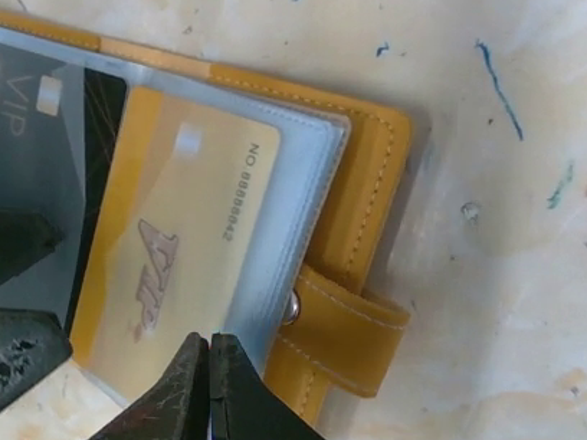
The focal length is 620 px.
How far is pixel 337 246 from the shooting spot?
0.16 meters

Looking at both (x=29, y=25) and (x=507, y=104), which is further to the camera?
(x=29, y=25)

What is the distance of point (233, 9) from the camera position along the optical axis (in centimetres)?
17.3

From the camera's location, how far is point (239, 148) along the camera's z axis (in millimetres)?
155

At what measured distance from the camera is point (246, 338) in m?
0.15

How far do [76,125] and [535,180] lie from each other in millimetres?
126

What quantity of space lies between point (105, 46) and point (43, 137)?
0.03m

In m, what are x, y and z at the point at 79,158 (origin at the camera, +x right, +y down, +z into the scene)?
(-0.064, -0.018, 0.182)

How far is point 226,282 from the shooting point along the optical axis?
6.16 inches

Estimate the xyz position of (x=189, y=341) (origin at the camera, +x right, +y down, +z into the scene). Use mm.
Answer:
(-23, 27, 133)

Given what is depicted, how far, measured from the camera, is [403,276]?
158 millimetres

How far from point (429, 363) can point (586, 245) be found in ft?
0.15

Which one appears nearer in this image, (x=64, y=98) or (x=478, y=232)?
(x=478, y=232)

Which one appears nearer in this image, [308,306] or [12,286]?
[308,306]

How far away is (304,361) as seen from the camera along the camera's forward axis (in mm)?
156

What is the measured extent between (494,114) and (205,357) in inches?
3.37

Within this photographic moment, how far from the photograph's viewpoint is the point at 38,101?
188 millimetres
